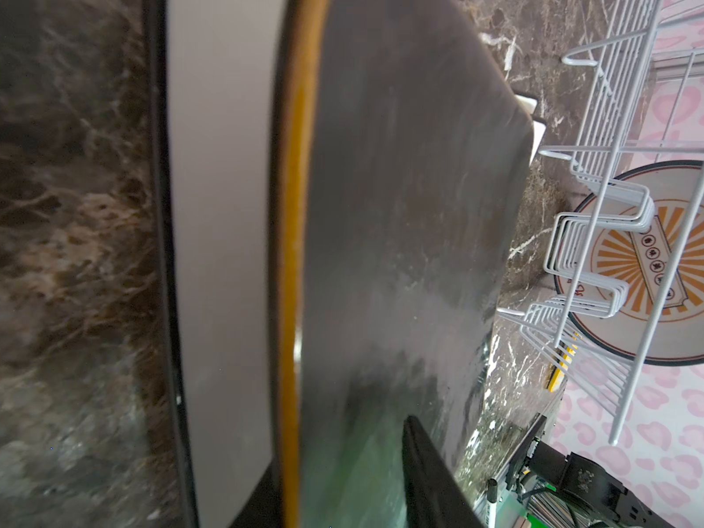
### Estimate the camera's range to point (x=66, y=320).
Roughly 9 cm.

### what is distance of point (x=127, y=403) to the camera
Roughly 10 cm.

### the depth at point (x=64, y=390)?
Roughly 9 cm.

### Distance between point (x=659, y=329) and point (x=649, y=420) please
Roughly 66 cm.

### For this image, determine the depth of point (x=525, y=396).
Roughly 52 cm.

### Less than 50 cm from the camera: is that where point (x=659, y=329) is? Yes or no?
Yes.

